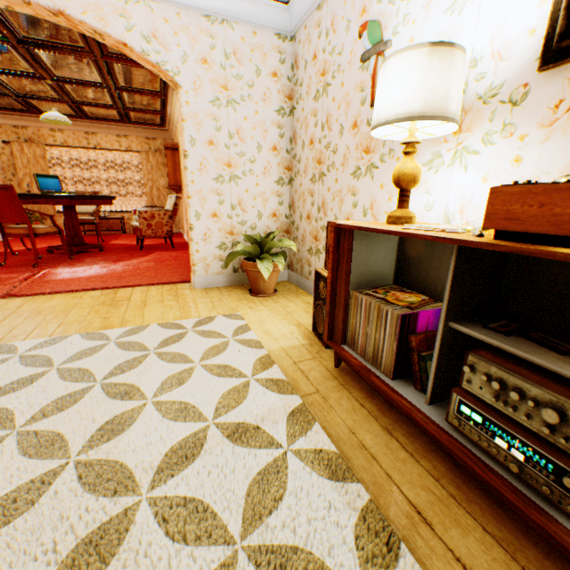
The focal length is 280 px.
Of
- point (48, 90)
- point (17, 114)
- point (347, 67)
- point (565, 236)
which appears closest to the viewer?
point (565, 236)

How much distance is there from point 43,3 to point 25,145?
24.0ft

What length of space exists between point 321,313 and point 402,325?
40.5 inches

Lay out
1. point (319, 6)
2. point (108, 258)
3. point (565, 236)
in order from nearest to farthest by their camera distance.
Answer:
point (565, 236) → point (319, 6) → point (108, 258)

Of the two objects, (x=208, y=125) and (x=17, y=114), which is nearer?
(x=208, y=125)

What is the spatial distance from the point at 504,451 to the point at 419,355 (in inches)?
18.7

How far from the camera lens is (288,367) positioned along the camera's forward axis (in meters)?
1.97

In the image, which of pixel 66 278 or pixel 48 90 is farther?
pixel 48 90

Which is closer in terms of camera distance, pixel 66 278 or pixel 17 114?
pixel 66 278

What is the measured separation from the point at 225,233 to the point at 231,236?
3.0 inches

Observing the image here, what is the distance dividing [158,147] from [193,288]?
7491 millimetres

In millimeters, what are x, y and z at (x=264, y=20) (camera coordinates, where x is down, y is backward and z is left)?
(-2935, -3168, 233)

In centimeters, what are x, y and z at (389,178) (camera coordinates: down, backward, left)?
(-81, -216, -79)

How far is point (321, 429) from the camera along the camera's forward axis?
4.60 feet

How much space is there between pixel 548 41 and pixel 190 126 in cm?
305

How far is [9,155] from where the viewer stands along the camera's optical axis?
7781mm

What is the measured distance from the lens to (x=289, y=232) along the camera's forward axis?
13.0ft

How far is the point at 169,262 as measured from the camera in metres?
5.16

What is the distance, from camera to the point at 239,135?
3422 mm

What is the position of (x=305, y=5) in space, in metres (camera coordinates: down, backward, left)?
(-2.89, -2.95, -0.21)

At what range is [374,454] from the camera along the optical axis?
4.25 feet

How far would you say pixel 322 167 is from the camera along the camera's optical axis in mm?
3020

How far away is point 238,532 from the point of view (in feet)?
3.10
